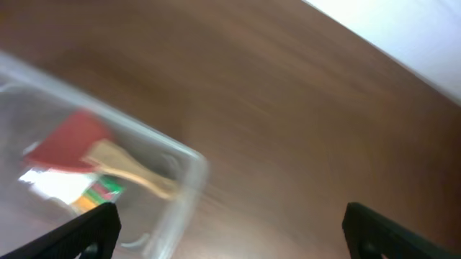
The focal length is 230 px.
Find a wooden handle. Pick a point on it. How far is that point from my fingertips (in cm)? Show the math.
Where the fingertips would meet: at (227, 214), depth ≈ 9.5 cm
Wooden handle: at (106, 155), depth ≈ 30.7 cm
Forward = object depth - fingertip depth = 30.7 - 9.5 = 21.2 cm
Right of the fingertips ≈ -16.1 cm
Down from the fingertips ≈ 0.0 cm
Straight-line distance = √(forward² + right² + down²) = √(21.2² + (-16.1)² + 0.0²) = 26.6 cm
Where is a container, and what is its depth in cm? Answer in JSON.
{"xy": [40, 100], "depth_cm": 32.4}
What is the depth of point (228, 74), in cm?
39.5
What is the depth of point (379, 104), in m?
0.467
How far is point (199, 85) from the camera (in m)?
0.381
